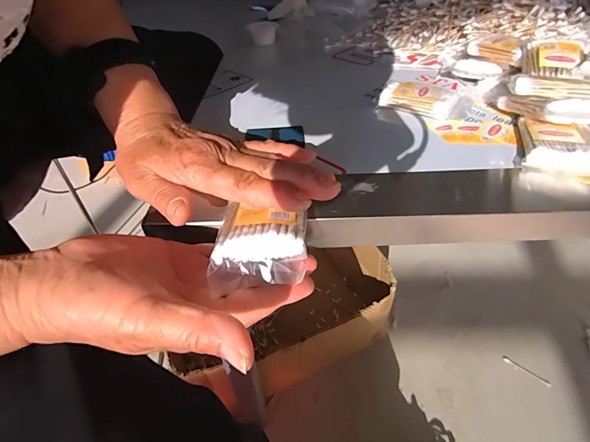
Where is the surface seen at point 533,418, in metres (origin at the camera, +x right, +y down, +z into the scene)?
(0.383, 0.315, 0.572)

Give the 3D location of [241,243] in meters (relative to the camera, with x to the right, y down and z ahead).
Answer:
(-0.033, 0.013, 0.217)

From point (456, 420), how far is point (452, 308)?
204 mm

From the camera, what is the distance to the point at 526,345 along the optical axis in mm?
654

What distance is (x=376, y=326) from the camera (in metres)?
0.619

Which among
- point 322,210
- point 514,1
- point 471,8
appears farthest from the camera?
point 471,8

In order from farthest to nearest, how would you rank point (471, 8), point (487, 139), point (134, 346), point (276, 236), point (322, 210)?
point (471, 8), point (487, 139), point (322, 210), point (276, 236), point (134, 346)

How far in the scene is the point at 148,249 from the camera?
8.75 inches

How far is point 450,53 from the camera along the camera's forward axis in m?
0.497

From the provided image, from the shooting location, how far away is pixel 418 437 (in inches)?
22.40

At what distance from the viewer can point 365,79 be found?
1.758ft

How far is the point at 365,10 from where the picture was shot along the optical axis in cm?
70.3

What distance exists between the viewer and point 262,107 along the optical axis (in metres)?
0.412

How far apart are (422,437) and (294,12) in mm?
789

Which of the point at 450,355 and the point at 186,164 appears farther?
the point at 450,355

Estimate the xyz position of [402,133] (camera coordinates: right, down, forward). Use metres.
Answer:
(0.153, -0.126, 0.487)

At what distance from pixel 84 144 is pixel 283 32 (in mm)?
437

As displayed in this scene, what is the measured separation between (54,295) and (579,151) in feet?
1.225

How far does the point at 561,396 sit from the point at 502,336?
11.7 cm

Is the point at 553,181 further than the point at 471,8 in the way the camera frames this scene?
No

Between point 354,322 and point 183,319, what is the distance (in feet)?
1.487

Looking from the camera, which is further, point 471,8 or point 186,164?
point 471,8

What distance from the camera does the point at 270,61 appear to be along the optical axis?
59.6 centimetres
